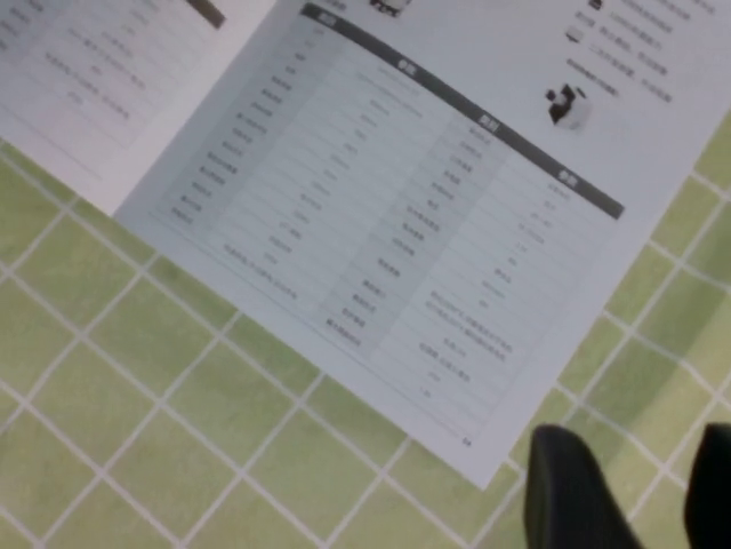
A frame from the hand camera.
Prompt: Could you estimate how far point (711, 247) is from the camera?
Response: ~32.5 centimeters.

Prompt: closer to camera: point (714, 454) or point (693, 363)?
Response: Point (714, 454).

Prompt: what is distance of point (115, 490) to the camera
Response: ~30.7 centimeters.

